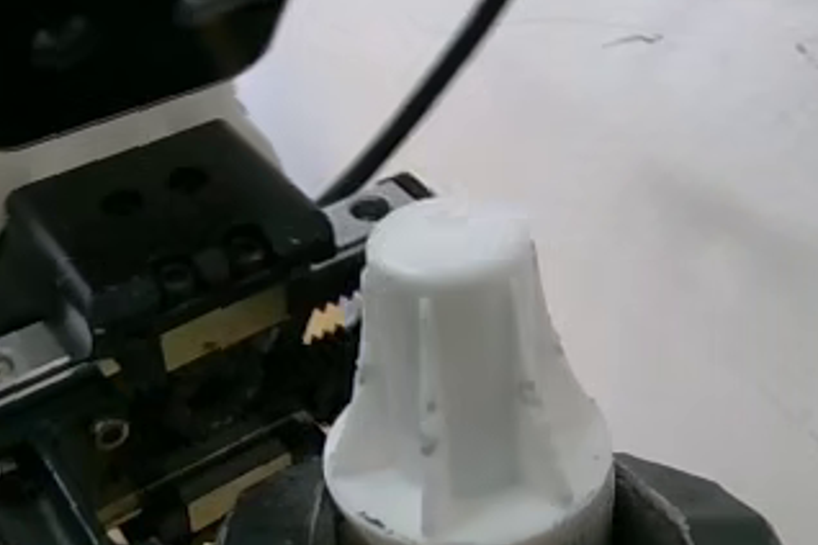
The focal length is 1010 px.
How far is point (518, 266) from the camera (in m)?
0.082
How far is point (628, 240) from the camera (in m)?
0.268
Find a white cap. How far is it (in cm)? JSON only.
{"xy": [469, 461], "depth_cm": 8.4}
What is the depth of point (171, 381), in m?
0.143
